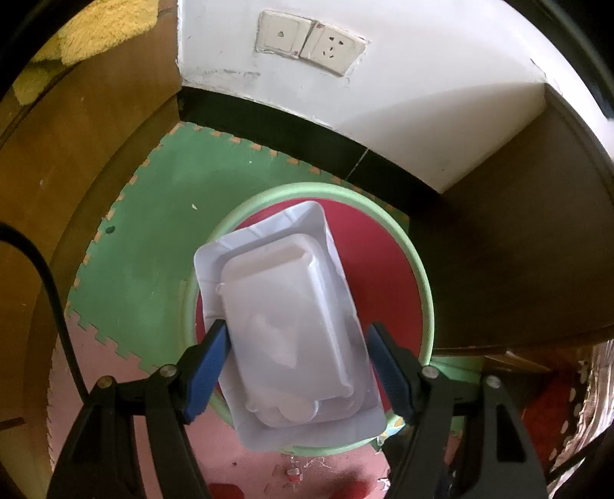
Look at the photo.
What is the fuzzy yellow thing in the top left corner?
a cloth or towel

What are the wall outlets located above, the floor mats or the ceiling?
the floor mats

From this vantage point, how far off is the wide plastic tray at <288, 326>? Use a full sentence.
Looking through the camera, the wide plastic tray at <288, 326> is about 9.9 cm away.

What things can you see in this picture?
gripper, white plastic tray, round bin, foam mats, wall sockets, yellow fuzzy cloth, brown wooden panels

Find the distance between the green bin at <424, 283> and the camera. Tell me briefly.
The depth of the green bin at <424, 283> is 22.6 cm.

